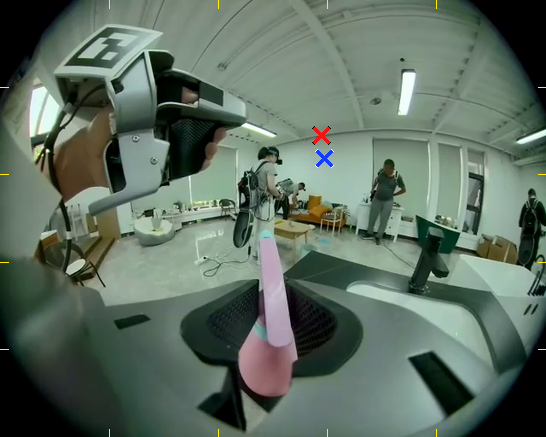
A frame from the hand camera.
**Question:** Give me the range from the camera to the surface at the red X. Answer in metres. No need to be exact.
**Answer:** 3.4 metres.

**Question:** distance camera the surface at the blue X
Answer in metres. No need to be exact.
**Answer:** 3.5 metres.

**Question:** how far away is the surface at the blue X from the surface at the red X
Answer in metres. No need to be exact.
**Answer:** 0.7 metres.

